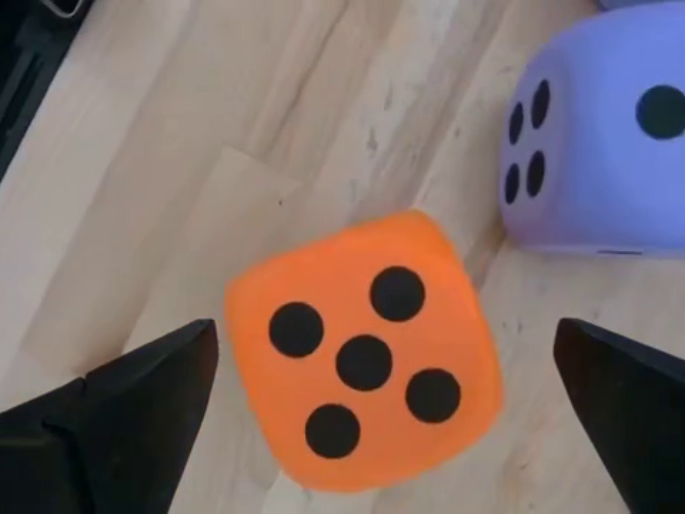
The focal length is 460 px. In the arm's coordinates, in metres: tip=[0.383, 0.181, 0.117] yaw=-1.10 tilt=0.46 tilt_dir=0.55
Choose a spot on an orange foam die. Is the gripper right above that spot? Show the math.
Orange foam die: pixel (364, 351)
Spot straight below the gripper: (380, 332)
Gap right in the picture: about -0.005 m
Gap up in the picture: about -0.007 m
Picture right, in the arm's axes = (cos(yaw), sin(yaw)) = (cos(-1.10), sin(-1.10)) = (0.454, -0.891)
Picture up, in the arm's axes = (-sin(yaw), cos(yaw)) = (0.891, 0.454)
Move = gap right * picture right + gap up * picture up = -0.005 * (0.454, -0.891) + (-0.007) * (0.891, 0.454) = (-0.009, 0.001) m
New position = tip + move = (0.383, 0.181) + (-0.009, 0.001) = (0.374, 0.182) m
Distance to move = sqrt((-0.009)^2 + 0.001^2) = 0.009 m
Lined up (within 0.02 m)? 0.009 < 0.02, so yes
